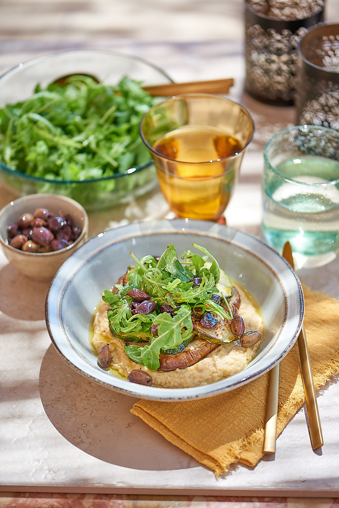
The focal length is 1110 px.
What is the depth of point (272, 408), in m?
0.81
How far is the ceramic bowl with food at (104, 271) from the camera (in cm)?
85.1
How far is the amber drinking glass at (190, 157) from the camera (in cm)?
94.3
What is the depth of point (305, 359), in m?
0.82
